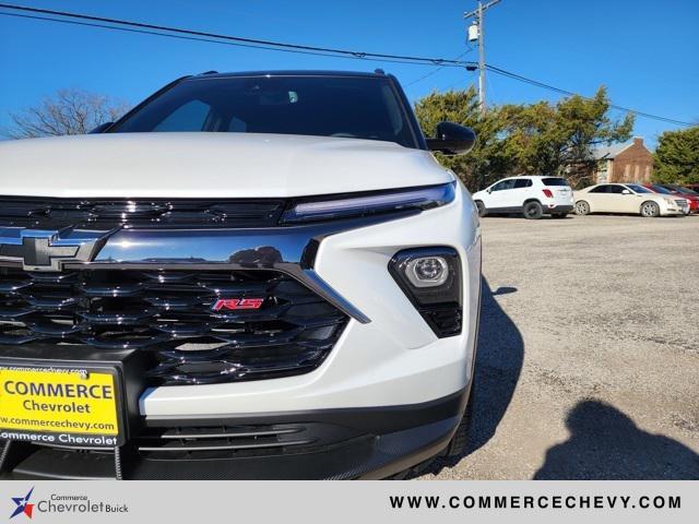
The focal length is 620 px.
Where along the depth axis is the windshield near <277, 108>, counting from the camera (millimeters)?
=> 2664 mm.
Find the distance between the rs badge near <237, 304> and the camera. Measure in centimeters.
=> 150.7 cm.
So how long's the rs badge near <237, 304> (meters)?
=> 0.129 m.
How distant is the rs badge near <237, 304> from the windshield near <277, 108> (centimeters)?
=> 138.8 cm.
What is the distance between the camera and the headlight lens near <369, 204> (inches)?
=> 62.4 in.
